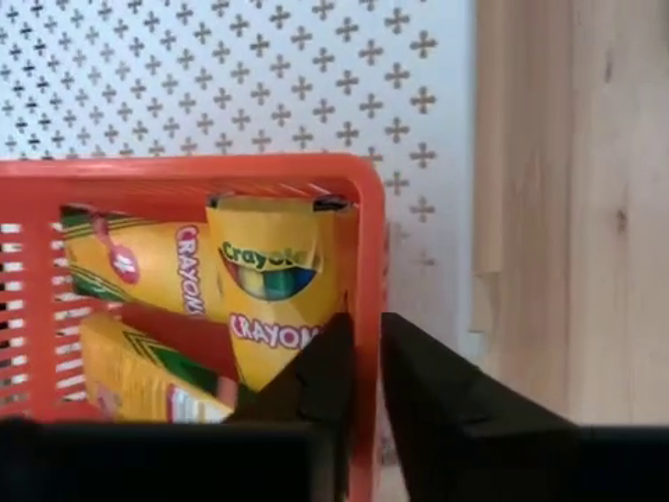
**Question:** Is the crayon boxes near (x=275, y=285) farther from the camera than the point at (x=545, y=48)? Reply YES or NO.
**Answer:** NO

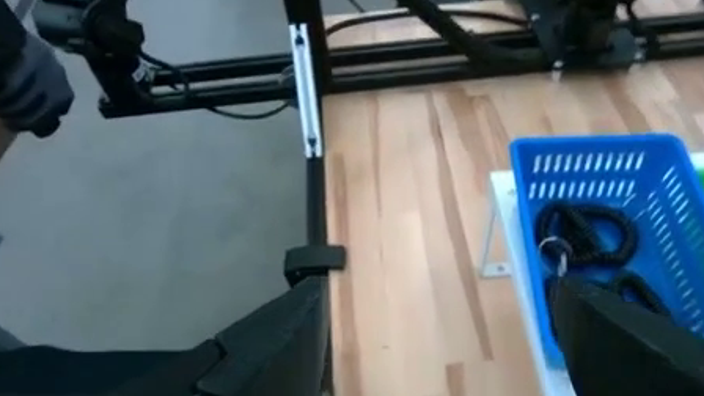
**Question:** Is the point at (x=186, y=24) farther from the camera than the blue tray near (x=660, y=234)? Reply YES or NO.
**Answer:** YES

